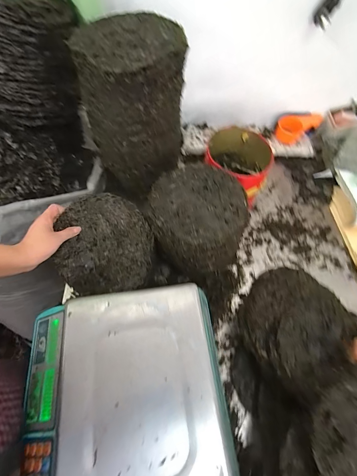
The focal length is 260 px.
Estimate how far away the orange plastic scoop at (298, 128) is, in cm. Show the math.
Opposite edges: (275, 123), (321, 122)
Physical size ≈ 14.9 cm
Apparent size = √((321 − 275)² + (123 − 122)²) = 46 px
Depth = focal length × physical size ÷ apparent size = 260 × 14.9 ÷ 46 = 84.2 cm
